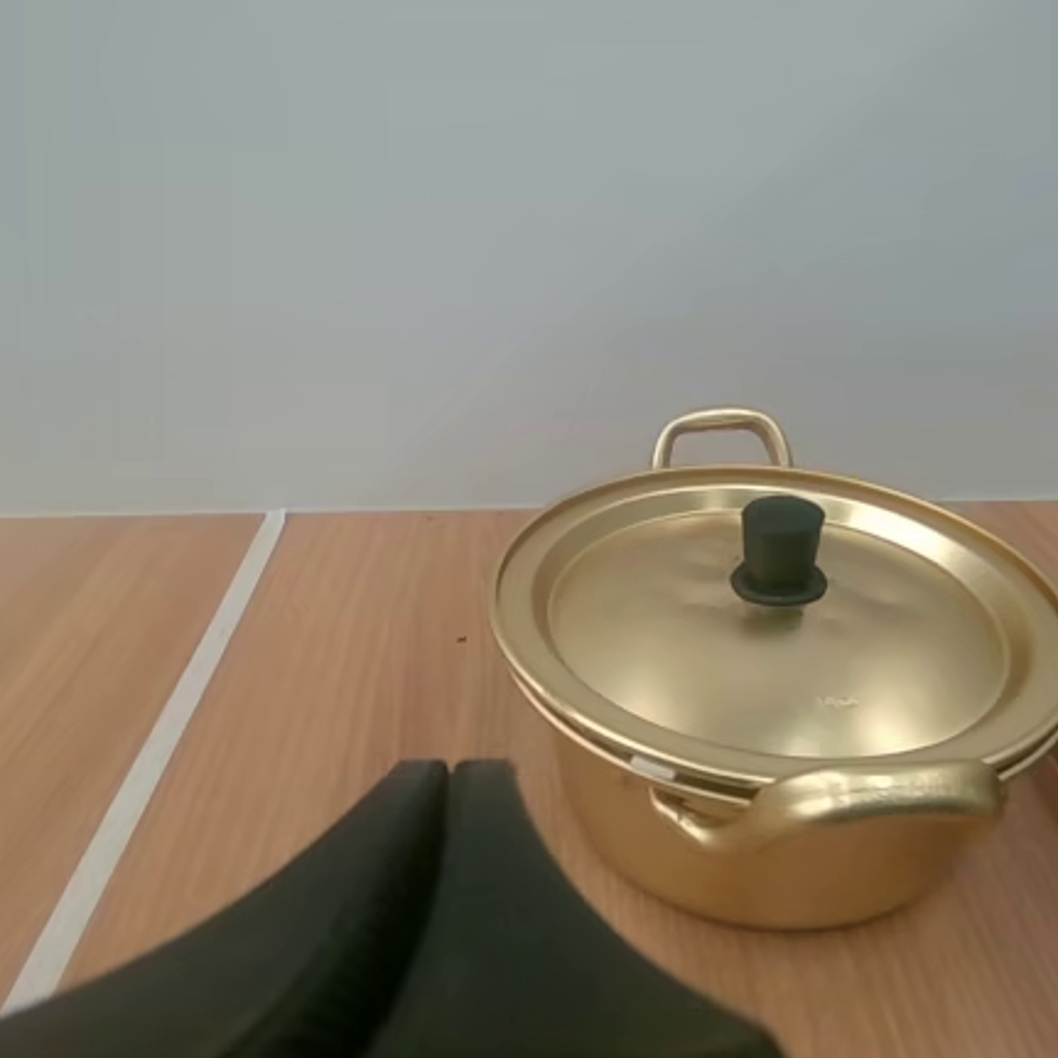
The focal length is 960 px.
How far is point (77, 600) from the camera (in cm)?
43.0
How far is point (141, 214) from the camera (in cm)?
42.4
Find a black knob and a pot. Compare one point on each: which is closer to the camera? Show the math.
Black knob: pixel (781, 551), depth ≈ 27.0 cm
Pot: pixel (794, 752), depth ≈ 23.4 cm
Depths: 23.4 < 27.0
Closer to the camera: pot
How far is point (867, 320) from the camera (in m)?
0.451
